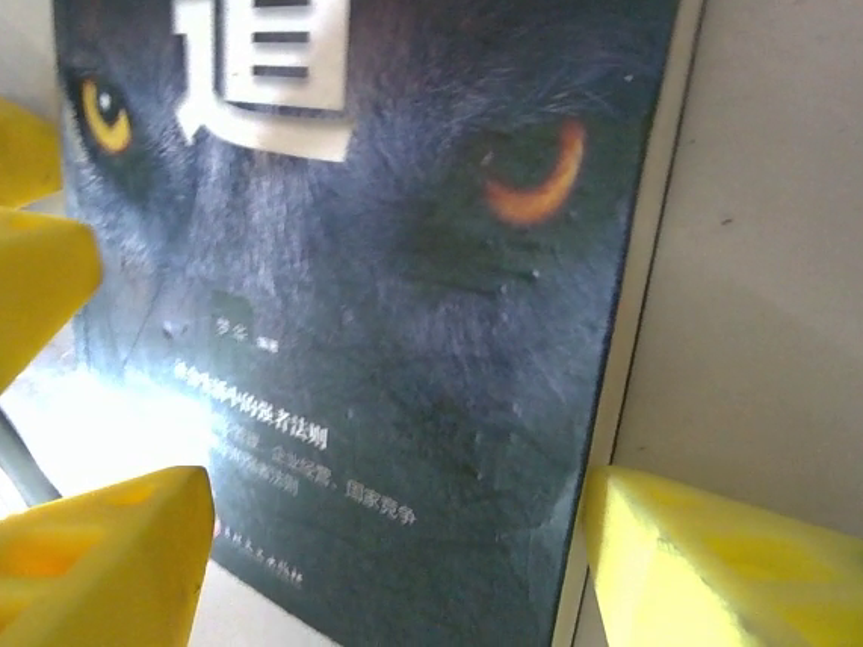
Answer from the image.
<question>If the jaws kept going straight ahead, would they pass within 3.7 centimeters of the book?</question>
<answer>No.</answer>
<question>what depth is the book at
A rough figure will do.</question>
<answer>Approximately 10 centimeters.</answer>
